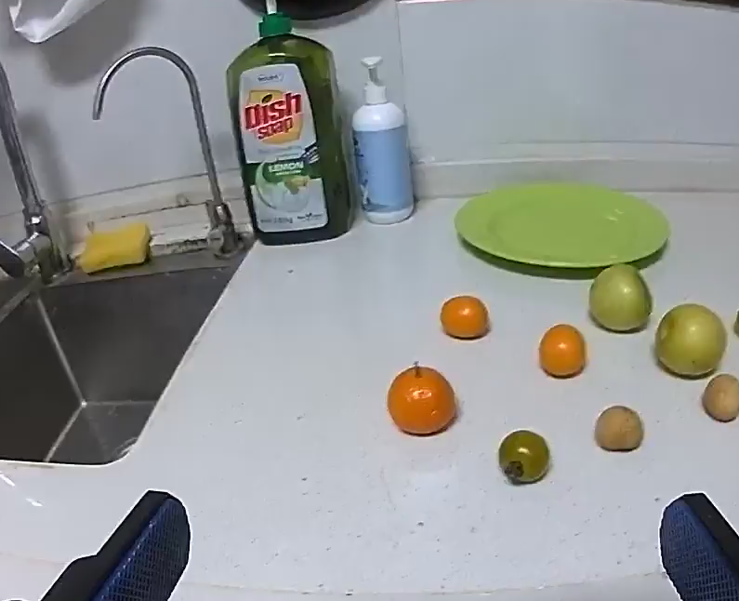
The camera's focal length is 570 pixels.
Say how far the spot at (466, 215) is from the spot at (580, 484). Measure in m. -> Roughly 0.364 m.
Who's farther from the camera here, the spot at (34, 273) or the spot at (466, 215)? -> The spot at (34, 273).
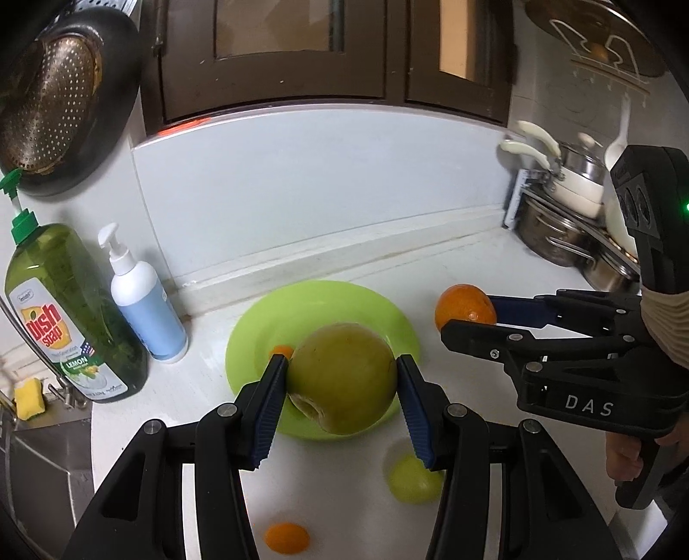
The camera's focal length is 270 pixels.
Say how far the spot at (487, 348) is from the spot at (286, 127). Measure in m. -> Roughly 0.305 m.
Who's farther from the camera here, the spot at (487, 348) or the spot at (355, 269)? -> The spot at (355, 269).
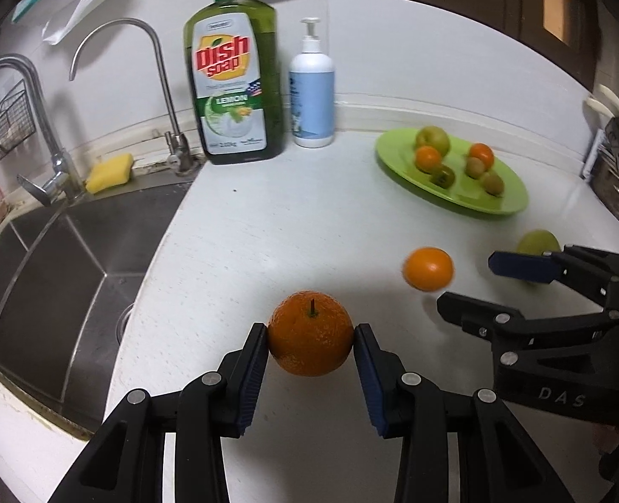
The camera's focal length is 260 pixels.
Say how far the spot at (426, 362) is from the spot at (110, 218). Measure in m. -> Roughly 0.503 m.
Who's farther from the camera here, the spot at (426, 362) or the spot at (153, 158)? -> The spot at (153, 158).
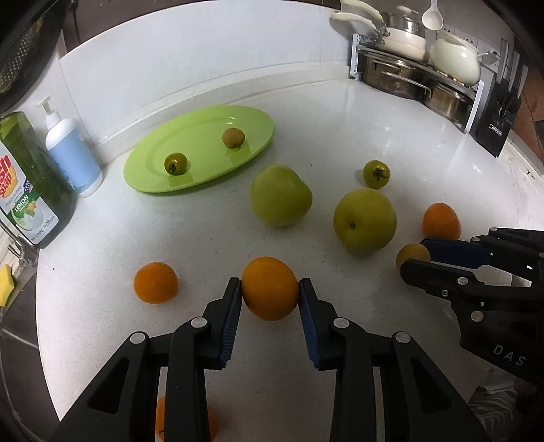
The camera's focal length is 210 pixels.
Say how far the spot at (102, 140) is from the spot at (350, 305). Measure in m. -> Roughly 0.449 m.
Who's farther from the camera here, the spot at (421, 185) or the spot at (153, 85)? -> The spot at (153, 85).
